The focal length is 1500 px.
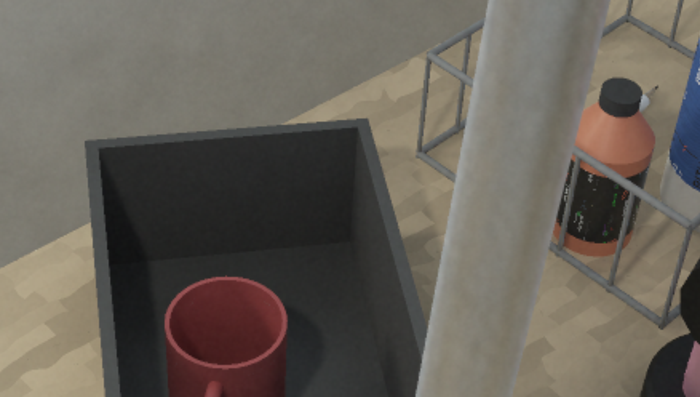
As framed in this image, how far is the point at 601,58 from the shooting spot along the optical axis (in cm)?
133.3

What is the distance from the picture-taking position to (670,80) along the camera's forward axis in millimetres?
1315

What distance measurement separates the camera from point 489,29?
523mm

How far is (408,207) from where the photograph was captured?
118.4 cm

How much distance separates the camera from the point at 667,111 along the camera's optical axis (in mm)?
1285

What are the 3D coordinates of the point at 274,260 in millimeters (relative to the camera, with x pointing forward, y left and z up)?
(1132, 57, -46)

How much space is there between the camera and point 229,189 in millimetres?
1088

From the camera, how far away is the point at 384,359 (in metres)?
1.046

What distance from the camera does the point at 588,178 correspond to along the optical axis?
43.45 inches

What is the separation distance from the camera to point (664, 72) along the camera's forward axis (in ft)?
4.339
